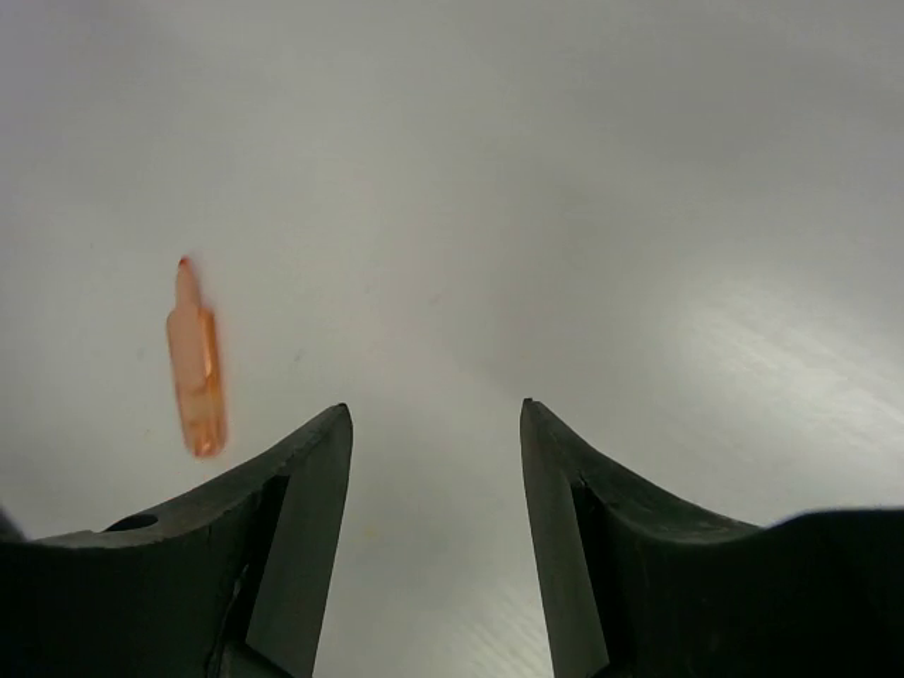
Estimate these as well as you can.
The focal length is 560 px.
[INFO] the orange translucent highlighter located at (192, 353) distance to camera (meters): 0.30
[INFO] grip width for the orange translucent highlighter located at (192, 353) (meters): 0.03
